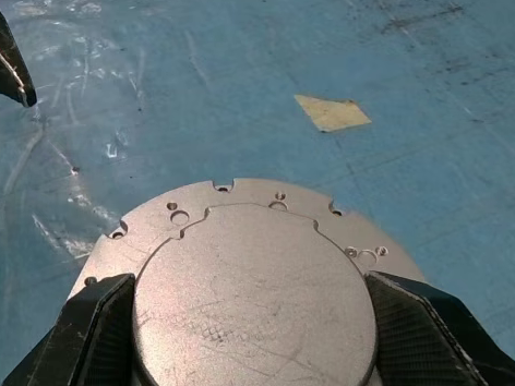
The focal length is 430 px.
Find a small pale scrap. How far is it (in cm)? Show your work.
Position in the image: (331, 116)
Edges: (306, 112), (370, 119)
Apparent size = √((370 - 306)² + (119 - 112)²) = 64 px
True size ≈ 2.9 cm
Distance from the camera = focal length · true size / apparent size = 430 · 2.9 / 64 = 19.5 cm
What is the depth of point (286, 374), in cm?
8.3
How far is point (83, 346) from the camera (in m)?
0.07
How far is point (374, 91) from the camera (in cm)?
20.5
